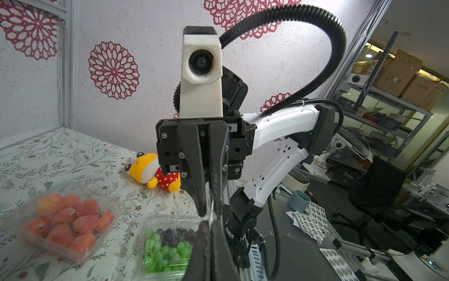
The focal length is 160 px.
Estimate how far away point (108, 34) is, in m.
0.59
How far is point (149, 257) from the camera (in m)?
0.33
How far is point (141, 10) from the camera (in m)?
0.56
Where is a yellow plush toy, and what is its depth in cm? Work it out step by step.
Position in the image: (145, 171)
Edges: (136, 159), (177, 190)
Size in the image = √((177 − 136)² + (190 − 159)²) = 51 px
Actual size ≈ 17.0 cm
Depth = focal length × actual size / size in the image = 160 × 17.0 / 51 = 53.3 cm
